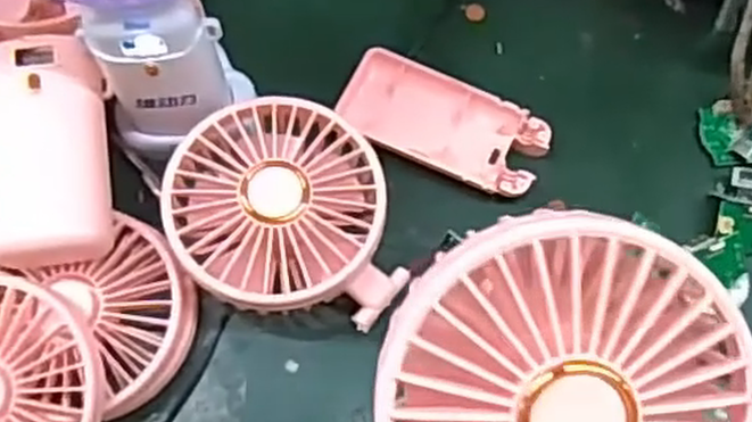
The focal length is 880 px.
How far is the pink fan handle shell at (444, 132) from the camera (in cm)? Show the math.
Edge pixels: (341, 93), (535, 178)
Actual span: about 10.0 cm
Span in pixels = sqrt((535 - 341)^2 + (178 - 93)^2) = 212 px
Depth = focal length * actual span / span in pixels = 880 * 10.0 / 212 = 41.5 cm
